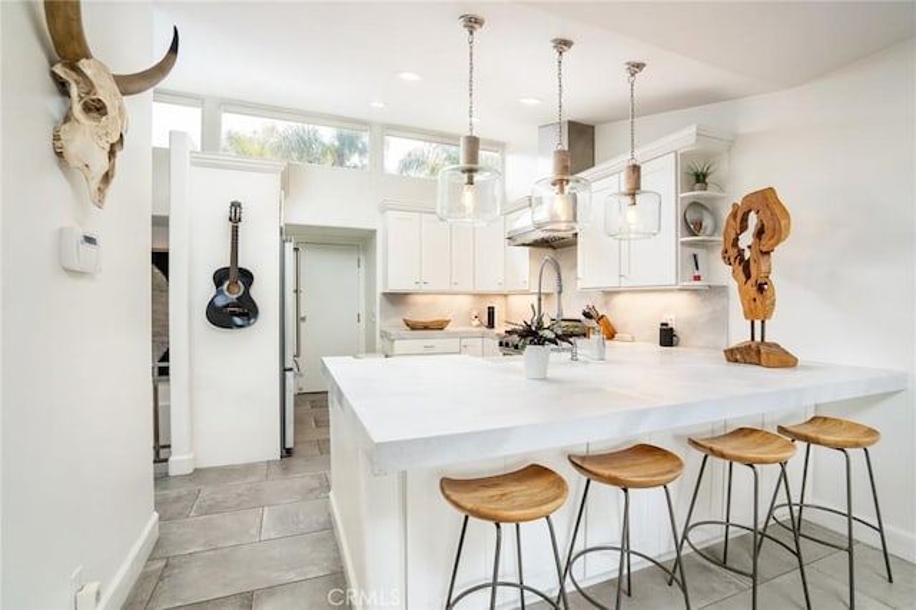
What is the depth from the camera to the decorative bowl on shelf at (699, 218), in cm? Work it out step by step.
Edges: (698, 201), (698, 236)
Real span across the line of sight ≈ 25.0 cm
Apparent span = 236 - 201 = 35 px
Focal length ≈ 430 px
Distance = focal length · real span / apparent span = 430 · 25.0 / 35 = 307.1 cm
